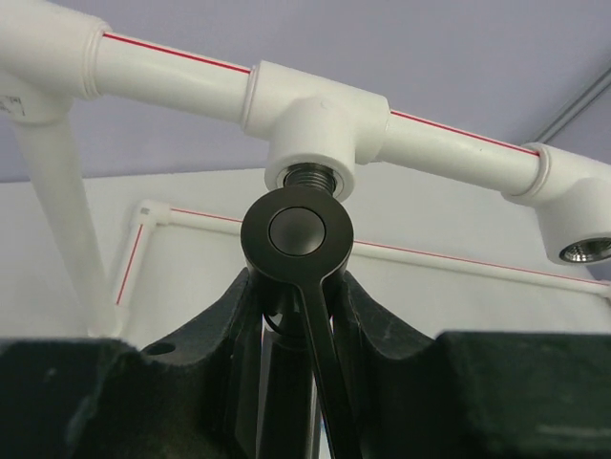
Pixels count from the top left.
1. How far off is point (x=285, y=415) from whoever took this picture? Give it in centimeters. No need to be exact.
Point (x=285, y=415) sits about 12 centimeters away.
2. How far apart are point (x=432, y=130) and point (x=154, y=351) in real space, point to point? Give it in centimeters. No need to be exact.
They're about 15 centimeters apart.
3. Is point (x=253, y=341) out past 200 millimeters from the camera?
No
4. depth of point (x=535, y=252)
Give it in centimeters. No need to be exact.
Somewhere near 75 centimeters.
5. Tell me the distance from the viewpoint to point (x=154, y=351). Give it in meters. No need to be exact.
I'd estimate 0.07 meters.
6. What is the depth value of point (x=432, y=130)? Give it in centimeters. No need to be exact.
17 centimeters from the camera.
